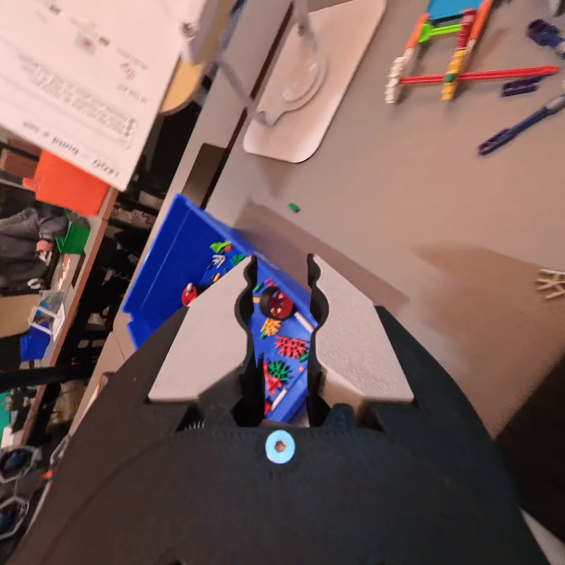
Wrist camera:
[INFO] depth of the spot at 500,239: 8 inches
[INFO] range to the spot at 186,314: 4 inches
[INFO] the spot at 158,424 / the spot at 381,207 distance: 11 inches
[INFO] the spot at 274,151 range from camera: 15 inches
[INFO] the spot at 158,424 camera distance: 2 inches
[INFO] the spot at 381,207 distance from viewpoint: 10 inches
